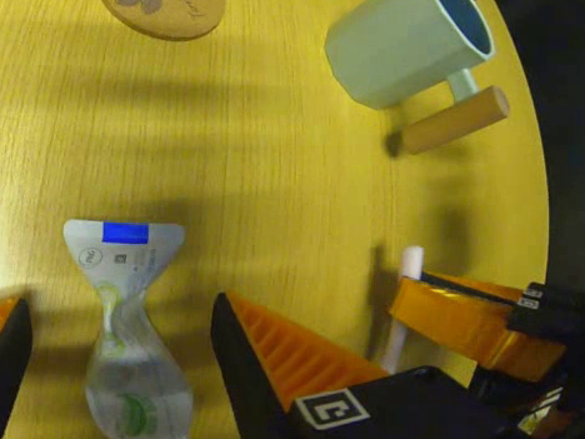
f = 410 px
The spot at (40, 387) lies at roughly 15 centimeters from the camera.
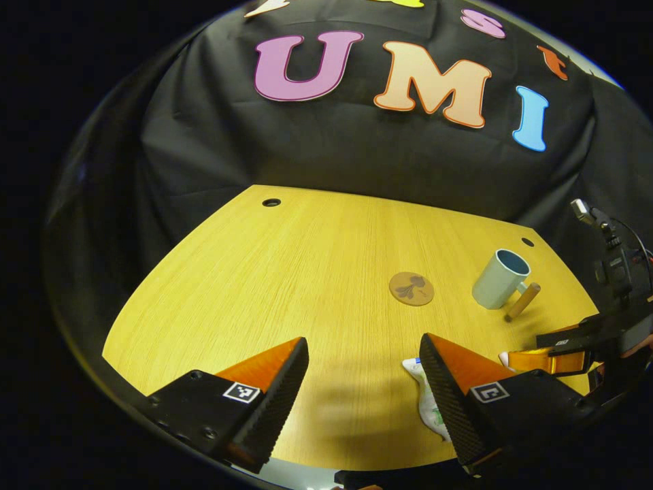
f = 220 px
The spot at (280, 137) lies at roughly 57 centimeters from the camera.
